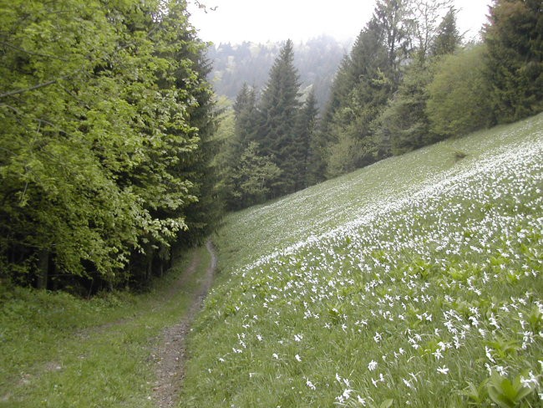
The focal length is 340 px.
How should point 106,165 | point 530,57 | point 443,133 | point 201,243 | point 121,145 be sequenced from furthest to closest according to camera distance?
point 443,133 > point 530,57 > point 201,243 > point 106,165 > point 121,145

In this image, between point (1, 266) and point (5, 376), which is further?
point (1, 266)

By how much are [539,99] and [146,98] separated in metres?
37.8

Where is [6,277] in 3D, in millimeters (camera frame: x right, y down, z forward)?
(-10041, 2767, 12711)

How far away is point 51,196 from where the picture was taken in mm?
9023

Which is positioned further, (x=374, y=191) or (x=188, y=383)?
(x=374, y=191)

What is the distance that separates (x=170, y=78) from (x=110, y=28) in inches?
95.1

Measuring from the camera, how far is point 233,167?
64.9 metres

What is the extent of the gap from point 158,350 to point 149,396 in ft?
10.7

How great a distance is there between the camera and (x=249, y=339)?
7.49 metres

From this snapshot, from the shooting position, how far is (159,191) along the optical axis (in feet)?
40.4

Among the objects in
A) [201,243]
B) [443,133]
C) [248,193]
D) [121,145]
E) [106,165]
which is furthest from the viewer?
[248,193]

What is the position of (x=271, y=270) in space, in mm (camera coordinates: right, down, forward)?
(15, 2349, 11875)

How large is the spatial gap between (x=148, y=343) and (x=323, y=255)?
6710 millimetres

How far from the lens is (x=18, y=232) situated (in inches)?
495

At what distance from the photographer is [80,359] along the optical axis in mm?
9133

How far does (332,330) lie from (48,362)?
7836 millimetres

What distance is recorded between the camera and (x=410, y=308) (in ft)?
16.6

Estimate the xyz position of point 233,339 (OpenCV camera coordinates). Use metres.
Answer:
(-0.93, 3.29, 8.18)

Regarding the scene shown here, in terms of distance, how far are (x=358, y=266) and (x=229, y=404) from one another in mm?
4292

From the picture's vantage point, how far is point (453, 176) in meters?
19.0

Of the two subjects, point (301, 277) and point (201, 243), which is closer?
point (301, 277)

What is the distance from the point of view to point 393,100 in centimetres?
4994
